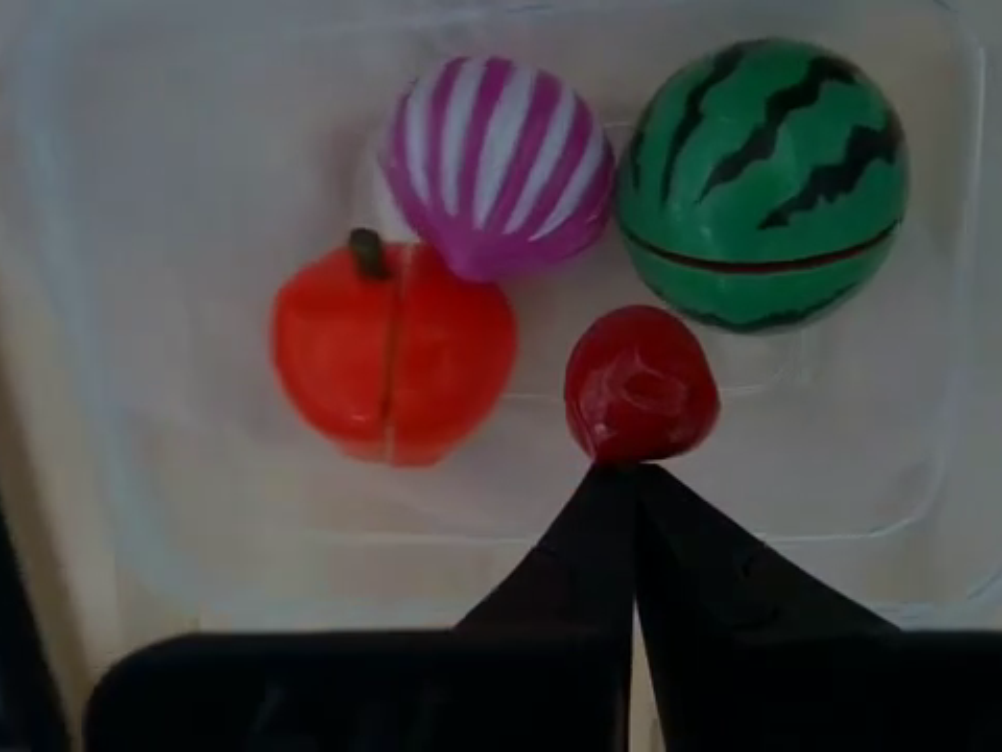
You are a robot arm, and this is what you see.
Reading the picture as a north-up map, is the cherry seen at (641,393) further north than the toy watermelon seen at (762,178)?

No

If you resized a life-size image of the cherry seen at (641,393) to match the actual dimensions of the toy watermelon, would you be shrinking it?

No

